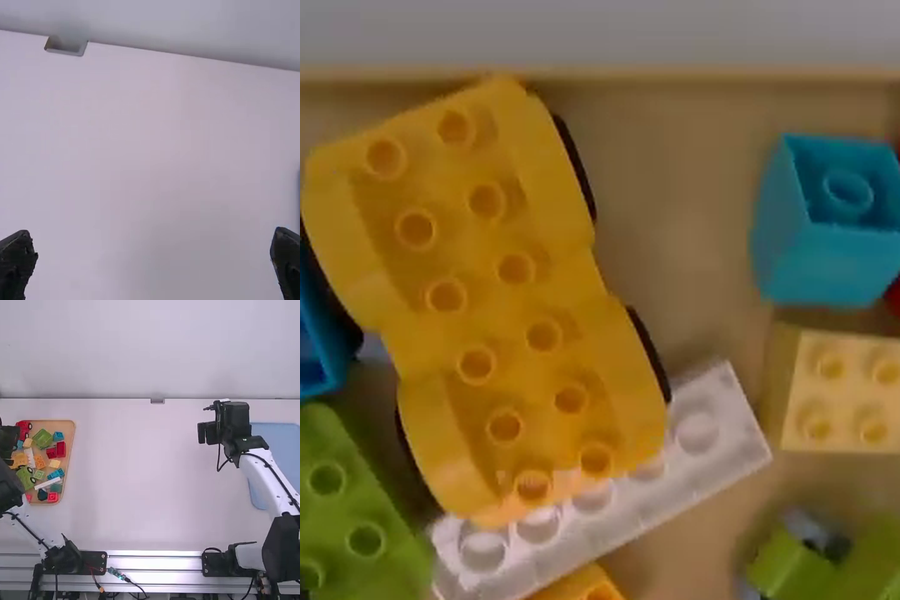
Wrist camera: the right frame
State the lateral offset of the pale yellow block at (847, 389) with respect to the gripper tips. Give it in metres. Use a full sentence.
The sideways correction needed to align the end effector with the pale yellow block at (847, 389) is 0.060 metres to the right.
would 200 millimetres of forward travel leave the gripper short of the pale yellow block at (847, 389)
No
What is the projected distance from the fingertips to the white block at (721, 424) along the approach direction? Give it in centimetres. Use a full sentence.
The axial distance from the jaws to the white block at (721, 424) is 8.4 centimetres.
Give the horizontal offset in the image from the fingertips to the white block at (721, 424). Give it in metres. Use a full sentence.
Centering the tool tip on the white block at (721, 424) calls for a sideways translation of 0.026 metres to the right.
